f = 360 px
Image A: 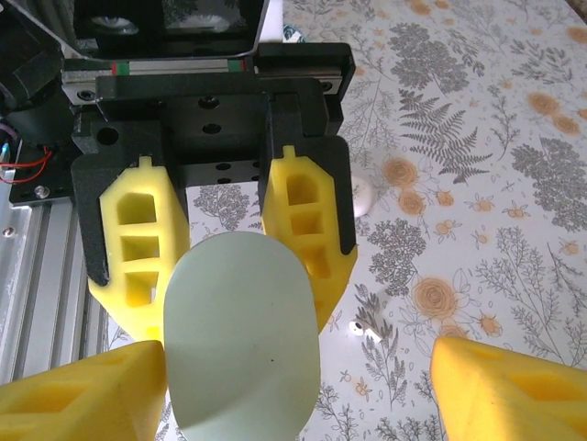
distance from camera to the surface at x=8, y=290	33.8 cm
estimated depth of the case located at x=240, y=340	9.2 cm
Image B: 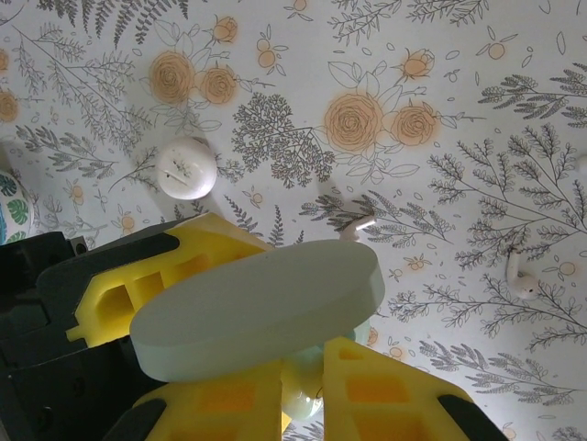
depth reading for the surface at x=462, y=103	23.3 cm
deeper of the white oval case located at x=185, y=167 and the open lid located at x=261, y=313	the white oval case
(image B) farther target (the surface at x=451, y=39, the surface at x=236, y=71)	the surface at x=236, y=71
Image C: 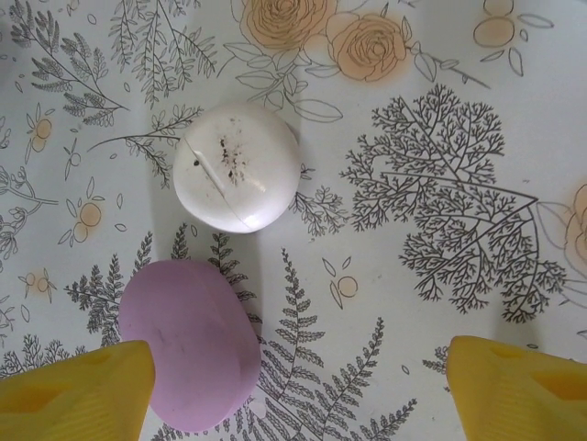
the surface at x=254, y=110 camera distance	12.8 cm
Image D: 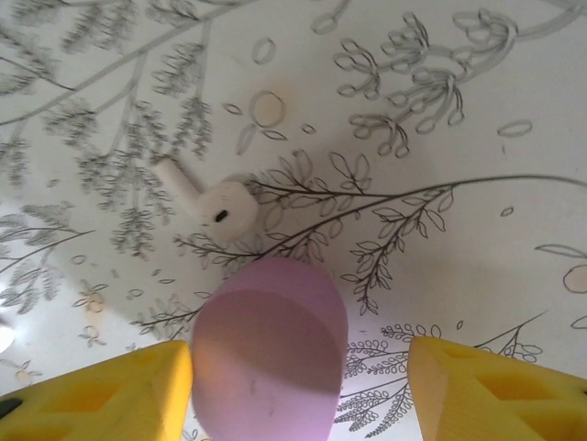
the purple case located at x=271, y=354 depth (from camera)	8.5 cm
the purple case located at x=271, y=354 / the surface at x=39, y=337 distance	11.5 cm
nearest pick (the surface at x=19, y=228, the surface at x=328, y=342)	the surface at x=328, y=342
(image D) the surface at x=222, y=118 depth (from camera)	9.6 cm
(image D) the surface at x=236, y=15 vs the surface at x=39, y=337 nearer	the surface at x=236, y=15
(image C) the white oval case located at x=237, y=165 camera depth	12.4 cm
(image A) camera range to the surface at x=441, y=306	34.1 cm
